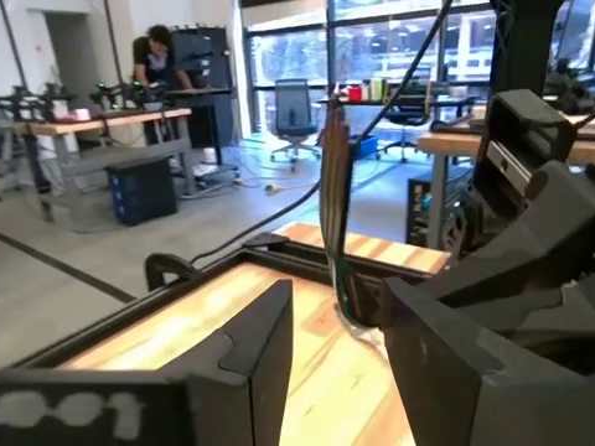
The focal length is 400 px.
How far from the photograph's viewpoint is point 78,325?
2085 mm

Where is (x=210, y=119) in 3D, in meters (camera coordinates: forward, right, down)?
(4.289, -0.927, -1.099)

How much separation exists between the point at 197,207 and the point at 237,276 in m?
3.328

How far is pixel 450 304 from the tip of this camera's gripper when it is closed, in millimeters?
40

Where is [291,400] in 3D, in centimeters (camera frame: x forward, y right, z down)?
(38.6, -0.5, 17.2)

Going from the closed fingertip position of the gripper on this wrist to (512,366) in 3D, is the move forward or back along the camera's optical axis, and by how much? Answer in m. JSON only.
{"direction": "back", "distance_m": 0.049}

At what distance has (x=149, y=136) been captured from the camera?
12.155 feet

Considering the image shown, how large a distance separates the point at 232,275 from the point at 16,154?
14.773 feet

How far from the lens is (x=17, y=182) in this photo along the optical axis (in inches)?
167.95

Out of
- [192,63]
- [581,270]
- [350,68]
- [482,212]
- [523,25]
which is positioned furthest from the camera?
[350,68]

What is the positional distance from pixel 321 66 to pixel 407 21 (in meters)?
1.135

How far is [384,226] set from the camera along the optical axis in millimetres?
3132

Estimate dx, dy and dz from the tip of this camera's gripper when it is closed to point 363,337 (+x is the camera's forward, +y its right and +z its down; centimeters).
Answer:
(36.1, 6.6, 11.5)

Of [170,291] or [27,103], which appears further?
[27,103]

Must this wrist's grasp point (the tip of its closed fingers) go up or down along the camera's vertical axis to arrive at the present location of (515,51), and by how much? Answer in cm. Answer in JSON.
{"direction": "up", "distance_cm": 17.6}

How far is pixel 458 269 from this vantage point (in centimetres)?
13.1

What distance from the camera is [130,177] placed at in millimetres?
3289

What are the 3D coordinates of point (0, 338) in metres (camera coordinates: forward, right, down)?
(2.001, -1.481, 0.578)

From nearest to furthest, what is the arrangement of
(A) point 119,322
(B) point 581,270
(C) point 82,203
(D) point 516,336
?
1. (D) point 516,336
2. (B) point 581,270
3. (A) point 119,322
4. (C) point 82,203

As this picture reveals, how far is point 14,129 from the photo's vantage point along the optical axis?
11.080 ft

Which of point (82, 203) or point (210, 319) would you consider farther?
point (82, 203)

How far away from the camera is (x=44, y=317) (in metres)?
2.167

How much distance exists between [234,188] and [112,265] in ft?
6.145

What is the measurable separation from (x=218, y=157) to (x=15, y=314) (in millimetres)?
2674

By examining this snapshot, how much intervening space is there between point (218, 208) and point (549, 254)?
12.271ft

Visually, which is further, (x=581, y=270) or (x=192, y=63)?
(x=192, y=63)

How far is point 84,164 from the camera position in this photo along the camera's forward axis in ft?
10.797
